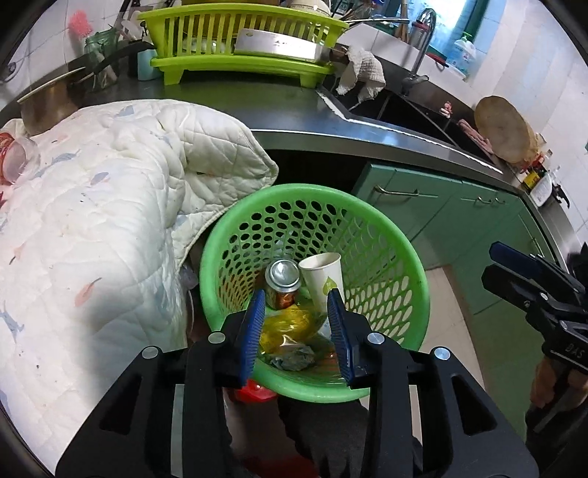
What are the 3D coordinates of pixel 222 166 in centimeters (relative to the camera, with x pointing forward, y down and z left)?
(29.6, -10.0, 10.4)

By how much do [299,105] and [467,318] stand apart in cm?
139.1

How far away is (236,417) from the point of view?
587 millimetres

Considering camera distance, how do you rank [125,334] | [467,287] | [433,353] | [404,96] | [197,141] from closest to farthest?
[433,353] < [125,334] < [197,141] < [404,96] < [467,287]

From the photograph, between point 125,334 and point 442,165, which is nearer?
point 125,334

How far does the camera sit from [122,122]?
20.7cm

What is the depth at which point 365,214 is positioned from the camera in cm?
32.1

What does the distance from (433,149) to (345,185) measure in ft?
0.741

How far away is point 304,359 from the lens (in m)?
0.358

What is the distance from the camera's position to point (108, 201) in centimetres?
14.4

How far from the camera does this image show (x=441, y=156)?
0.397 metres

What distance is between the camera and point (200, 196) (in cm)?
34.3

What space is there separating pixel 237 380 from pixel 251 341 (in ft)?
0.077

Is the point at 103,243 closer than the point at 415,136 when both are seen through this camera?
Yes

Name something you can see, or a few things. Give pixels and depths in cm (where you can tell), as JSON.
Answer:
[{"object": "yellow wrapper", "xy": [285, 325], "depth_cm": 38.0}, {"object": "green basket", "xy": [415, 265], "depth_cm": 27.4}, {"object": "white quilt", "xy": [92, 221]}, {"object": "clear plastic cup", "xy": [15, 162]}, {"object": "can", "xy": [282, 281], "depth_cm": 35.9}, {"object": "paper cup", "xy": [325, 279], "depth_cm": 34.0}]

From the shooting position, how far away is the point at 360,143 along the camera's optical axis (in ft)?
1.066

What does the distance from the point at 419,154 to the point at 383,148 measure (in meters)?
0.095

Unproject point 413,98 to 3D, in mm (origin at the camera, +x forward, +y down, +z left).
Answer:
(729, -586, -495)
